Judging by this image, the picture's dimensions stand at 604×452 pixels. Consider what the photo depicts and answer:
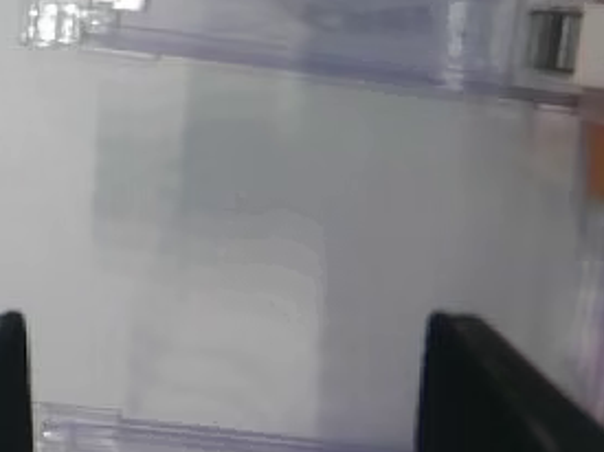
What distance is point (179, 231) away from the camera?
0.987 ft

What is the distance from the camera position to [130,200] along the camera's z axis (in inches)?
11.72

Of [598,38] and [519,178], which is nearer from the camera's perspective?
[598,38]

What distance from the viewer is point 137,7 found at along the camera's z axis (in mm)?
287

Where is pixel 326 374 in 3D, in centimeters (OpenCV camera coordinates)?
(0.7, 4.2, 31.3)

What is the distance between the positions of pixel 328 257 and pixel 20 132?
3.65 inches

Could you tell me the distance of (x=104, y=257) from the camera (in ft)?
0.984

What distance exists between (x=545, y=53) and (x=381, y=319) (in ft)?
0.286

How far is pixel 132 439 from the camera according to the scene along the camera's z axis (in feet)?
1.019

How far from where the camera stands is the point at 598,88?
27.3cm

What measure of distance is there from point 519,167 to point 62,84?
5.10 inches

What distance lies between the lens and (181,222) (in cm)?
30.0

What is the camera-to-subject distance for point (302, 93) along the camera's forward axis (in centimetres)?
29.7

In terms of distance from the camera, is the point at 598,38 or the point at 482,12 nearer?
the point at 598,38

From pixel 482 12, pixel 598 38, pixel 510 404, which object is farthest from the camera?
pixel 482 12

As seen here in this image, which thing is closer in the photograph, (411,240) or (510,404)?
(510,404)

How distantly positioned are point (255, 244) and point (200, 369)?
0.039 m

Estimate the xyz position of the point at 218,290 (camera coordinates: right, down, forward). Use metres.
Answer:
(-0.024, 0.018, 0.305)

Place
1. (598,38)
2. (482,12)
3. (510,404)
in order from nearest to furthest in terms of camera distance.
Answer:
(510,404) → (598,38) → (482,12)

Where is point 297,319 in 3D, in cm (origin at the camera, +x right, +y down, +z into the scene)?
(-0.1, 2.6, 30.9)

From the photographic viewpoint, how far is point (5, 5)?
283 millimetres

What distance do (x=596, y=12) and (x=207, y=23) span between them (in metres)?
0.101

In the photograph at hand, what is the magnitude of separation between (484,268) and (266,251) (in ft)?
0.202
